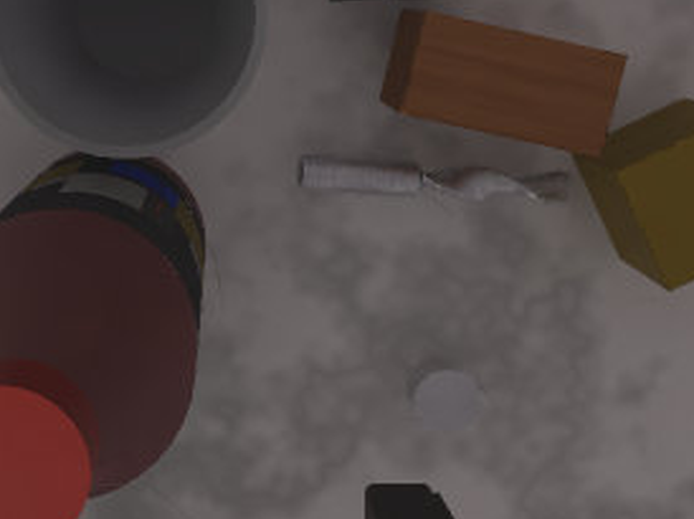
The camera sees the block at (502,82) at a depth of 11.6 in.
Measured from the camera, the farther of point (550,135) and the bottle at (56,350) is point (550,135).
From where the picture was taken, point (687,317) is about 14.2 in away.
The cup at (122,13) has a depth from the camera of 12.2 in.
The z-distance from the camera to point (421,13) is 11.4 in.
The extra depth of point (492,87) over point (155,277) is 3.0 in.
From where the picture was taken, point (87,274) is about 8.1 in away.
